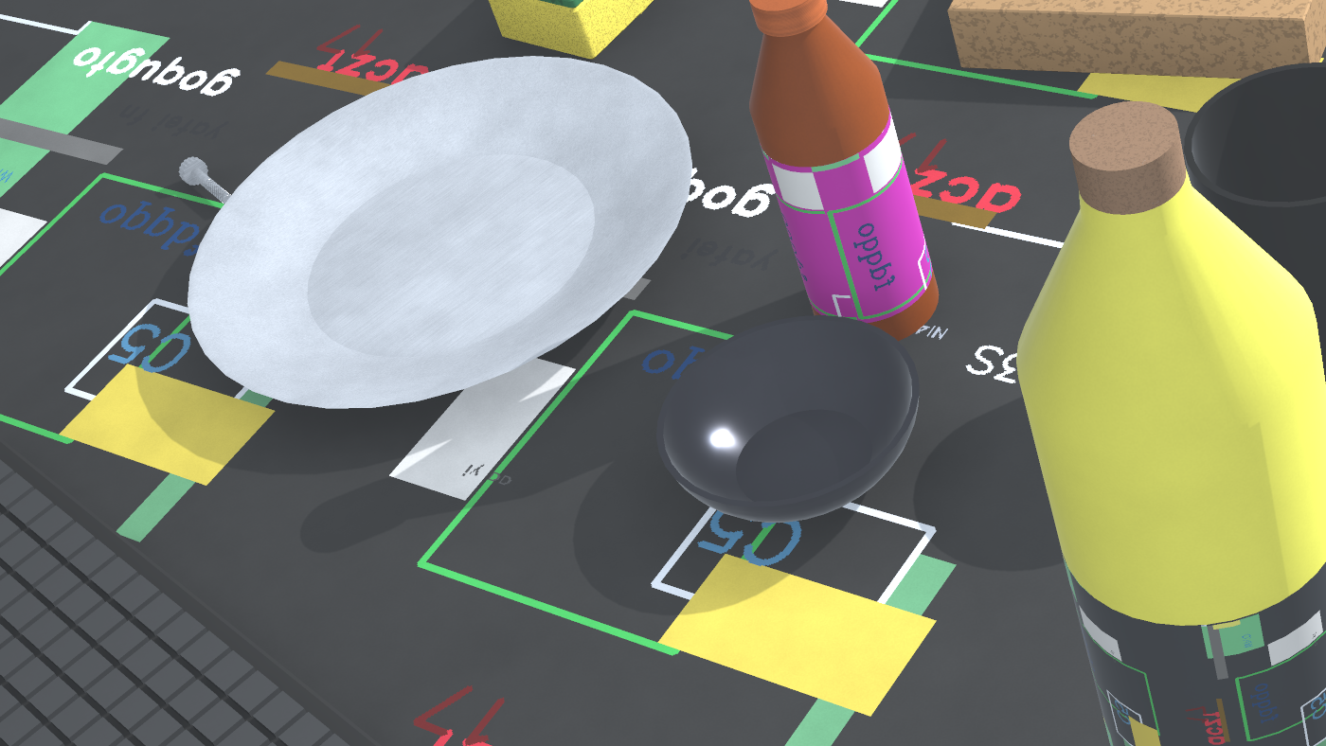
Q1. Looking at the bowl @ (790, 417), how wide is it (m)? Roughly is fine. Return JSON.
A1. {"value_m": 0.1}

